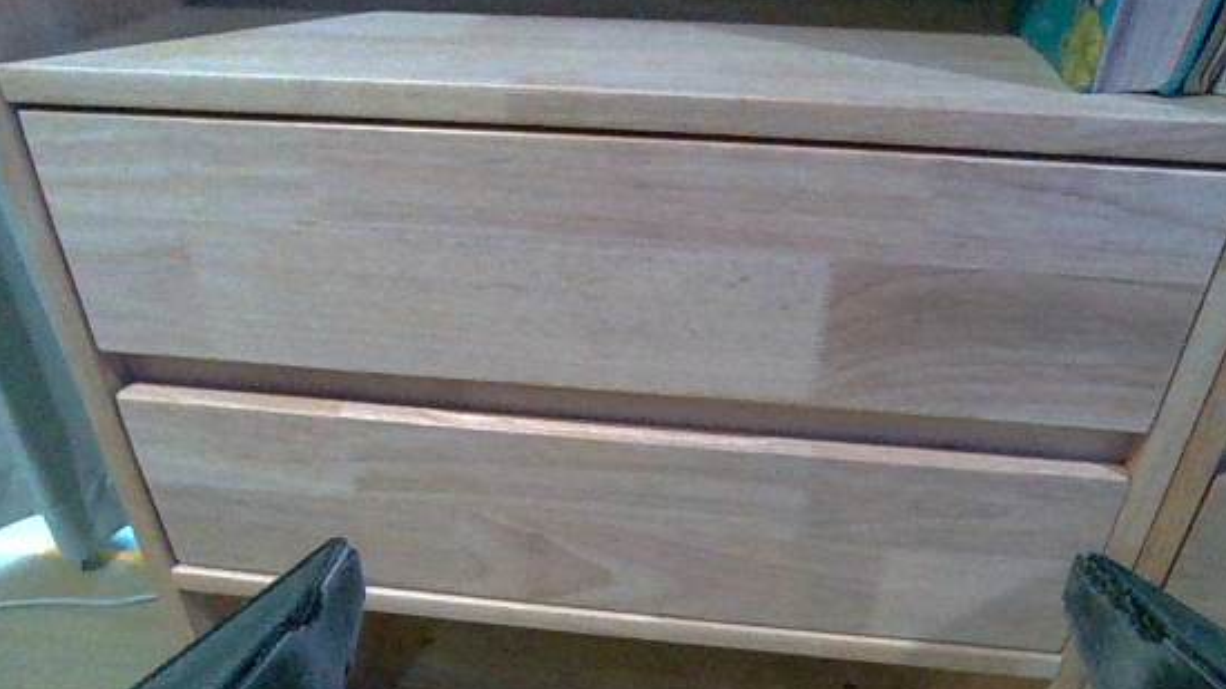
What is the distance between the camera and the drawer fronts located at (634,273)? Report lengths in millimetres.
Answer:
Close to 417 mm.
